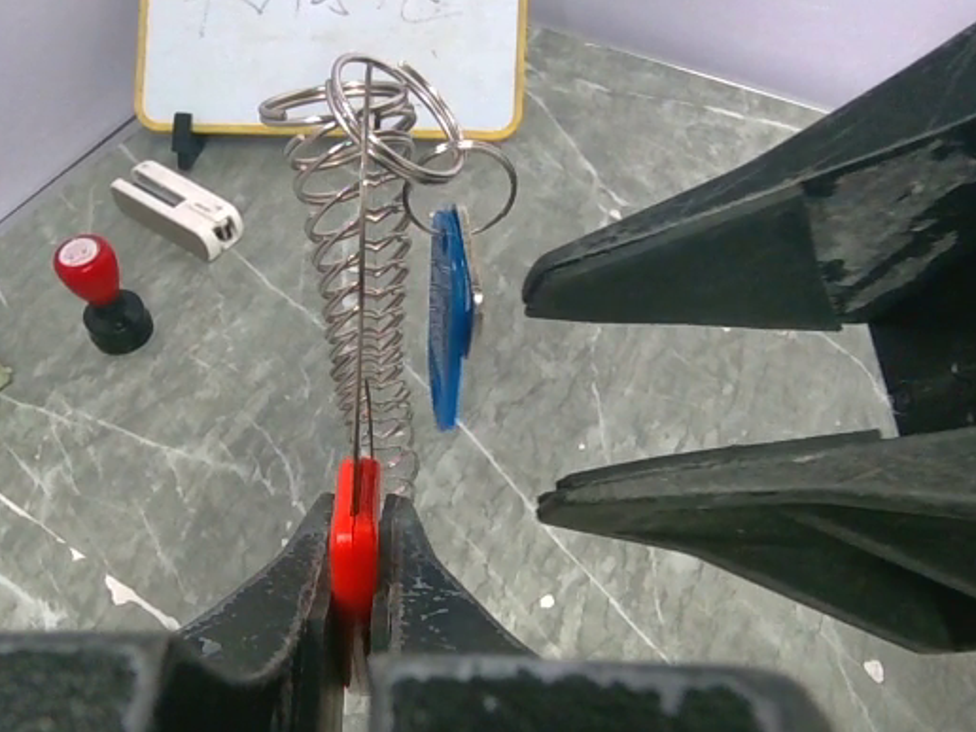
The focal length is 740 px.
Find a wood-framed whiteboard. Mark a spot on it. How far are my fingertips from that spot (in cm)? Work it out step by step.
Where the fingertips would meet: at (407, 517), depth ~ 14.9 cm
Wood-framed whiteboard: at (233, 34), depth ~ 56.9 cm
Forward = object depth - fingertip depth = 56.9 - 14.9 = 42.0 cm
Right of the fingertips ~ -13.1 cm
Down from the fingertips ~ -31.9 cm
Distance = sqrt(forward**2 + right**2 + down**2) = sqrt(42.0**2 + (-13.1)**2 + (-31.9)**2) = 54.3 cm
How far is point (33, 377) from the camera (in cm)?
48.2
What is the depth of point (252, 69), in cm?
56.8
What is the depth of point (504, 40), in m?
0.558
